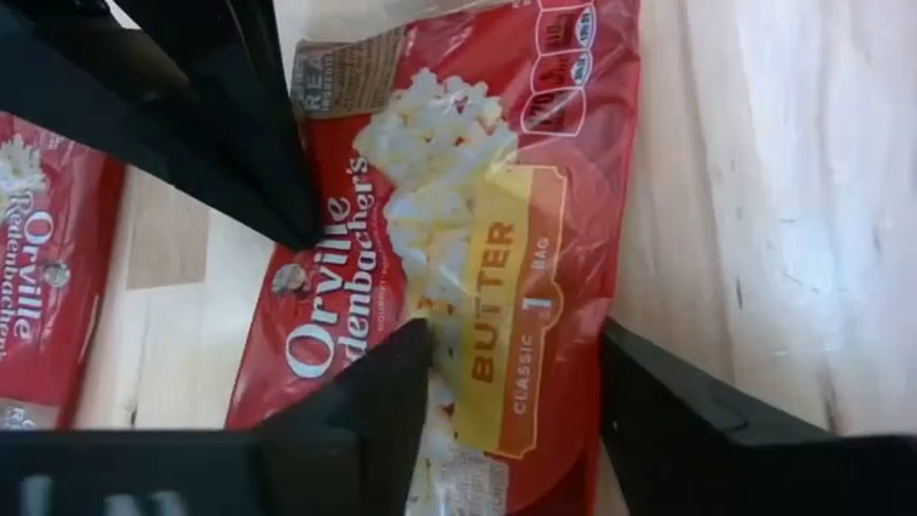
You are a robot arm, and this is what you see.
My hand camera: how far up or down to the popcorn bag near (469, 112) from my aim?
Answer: 0.050 meters up
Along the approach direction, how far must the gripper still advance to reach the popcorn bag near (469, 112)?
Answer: 0.019 meters
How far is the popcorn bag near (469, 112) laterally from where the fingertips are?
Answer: 0.009 meters to the left
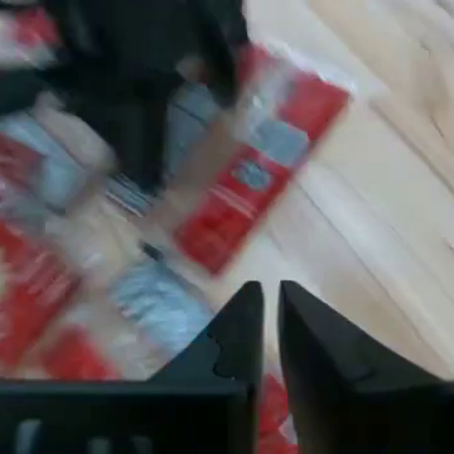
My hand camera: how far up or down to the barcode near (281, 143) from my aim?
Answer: 0.014 meters up
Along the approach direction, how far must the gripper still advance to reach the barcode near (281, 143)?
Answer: 0.176 meters
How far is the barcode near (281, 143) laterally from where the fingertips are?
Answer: 0.024 meters to the right
